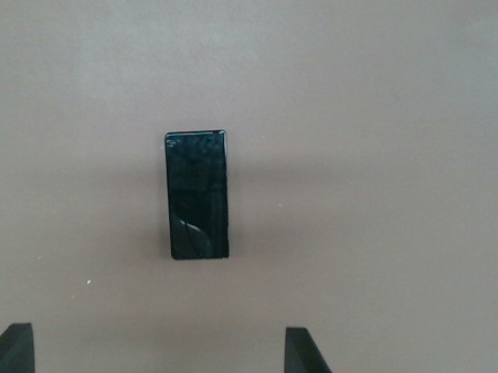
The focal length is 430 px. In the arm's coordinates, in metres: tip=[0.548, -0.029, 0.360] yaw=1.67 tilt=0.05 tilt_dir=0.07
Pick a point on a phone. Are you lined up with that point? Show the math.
Phone: pixel (197, 174)
Going straight down, the gripper lands at: (180, 183)
Gap right in the image ≈ 0.020 m
Gap up in the image ≈ 0.010 m
Image right, in the arm's axes = (cos(yaw), sin(yaw)) = (cos(1.67), sin(1.67)) = (-0.099, 0.995)
Image up, in the arm's axes = (-sin(yaw), cos(yaw)) = (-0.995, -0.099)
Move = gap right × image right + gap up × image up = 0.020 × (-0.099, 0.995) + 0.010 × (-0.995, -0.099) = (-0.012, 0.019) m
Target = tip + move = (0.548, -0.029) + (-0.012, 0.019) = (0.536, -0.010) m
Length of the move = √((-0.012)² + 0.019²) = 0.022 m
Lined up (within 0.02 m)? 0.022 ≥ 0.02, so no
